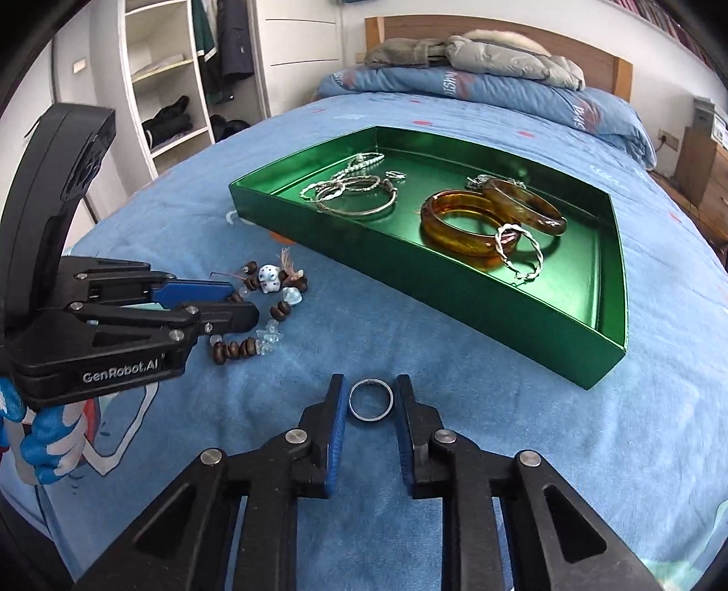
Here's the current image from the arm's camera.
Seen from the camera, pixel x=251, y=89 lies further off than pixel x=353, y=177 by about 76.4 centimeters.
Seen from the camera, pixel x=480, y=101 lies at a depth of 81.2 centimeters.
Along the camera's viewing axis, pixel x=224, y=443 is 10.7 centimeters out.
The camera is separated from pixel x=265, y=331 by 14.3 centimeters.
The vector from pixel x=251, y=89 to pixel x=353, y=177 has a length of 141.6 centimeters.
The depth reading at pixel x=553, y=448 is 9.1 centimeters.
